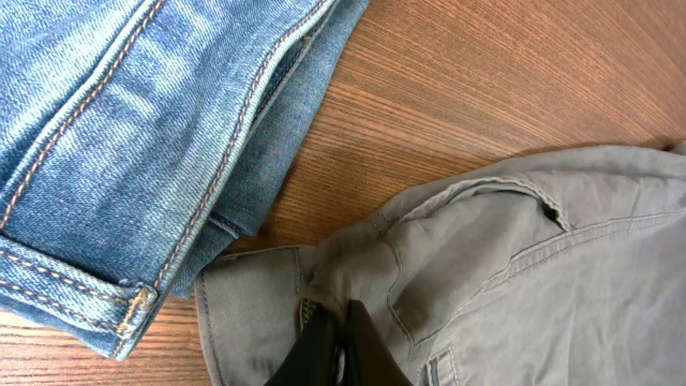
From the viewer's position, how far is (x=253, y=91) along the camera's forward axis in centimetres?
9.2

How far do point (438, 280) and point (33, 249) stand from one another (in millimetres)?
187

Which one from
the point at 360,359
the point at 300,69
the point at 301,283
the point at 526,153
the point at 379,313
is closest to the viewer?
the point at 360,359

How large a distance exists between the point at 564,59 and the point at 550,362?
0.745 ft

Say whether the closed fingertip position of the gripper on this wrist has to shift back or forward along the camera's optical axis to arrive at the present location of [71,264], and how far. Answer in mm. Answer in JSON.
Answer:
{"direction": "back", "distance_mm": 19}

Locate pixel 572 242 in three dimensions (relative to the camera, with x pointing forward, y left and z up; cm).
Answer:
(26.2, -17.4, -3.7)

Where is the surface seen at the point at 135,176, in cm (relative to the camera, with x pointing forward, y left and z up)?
(7.9, 4.8, 0.4)

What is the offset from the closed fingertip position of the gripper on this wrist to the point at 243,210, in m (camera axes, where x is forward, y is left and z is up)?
(0.038, 0.037, 0.027)

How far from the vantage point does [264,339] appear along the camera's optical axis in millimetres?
163

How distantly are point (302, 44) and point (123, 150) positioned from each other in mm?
82

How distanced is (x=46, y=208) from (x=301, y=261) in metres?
0.108

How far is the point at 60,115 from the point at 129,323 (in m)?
0.048

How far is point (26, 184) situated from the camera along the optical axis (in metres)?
0.072

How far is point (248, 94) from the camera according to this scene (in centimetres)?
9.2

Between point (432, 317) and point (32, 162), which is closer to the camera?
point (32, 162)

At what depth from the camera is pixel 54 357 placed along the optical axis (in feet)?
0.422

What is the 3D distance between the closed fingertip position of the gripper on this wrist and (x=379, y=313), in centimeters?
10.6

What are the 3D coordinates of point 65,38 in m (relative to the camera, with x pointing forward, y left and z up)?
(0.078, 0.063, 0.035)

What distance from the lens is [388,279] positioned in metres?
0.189

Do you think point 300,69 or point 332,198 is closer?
point 300,69

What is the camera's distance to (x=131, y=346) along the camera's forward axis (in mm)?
86

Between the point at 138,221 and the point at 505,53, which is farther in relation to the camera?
the point at 505,53

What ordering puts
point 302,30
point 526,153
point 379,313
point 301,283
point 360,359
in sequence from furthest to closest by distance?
point 526,153
point 379,313
point 301,283
point 302,30
point 360,359

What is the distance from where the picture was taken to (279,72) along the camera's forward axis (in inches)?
5.17

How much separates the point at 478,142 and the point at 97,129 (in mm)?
196

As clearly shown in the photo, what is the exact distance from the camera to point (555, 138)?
25.0 centimetres

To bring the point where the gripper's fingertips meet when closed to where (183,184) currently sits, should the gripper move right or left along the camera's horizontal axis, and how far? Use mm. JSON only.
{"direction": "left", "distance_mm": 38}
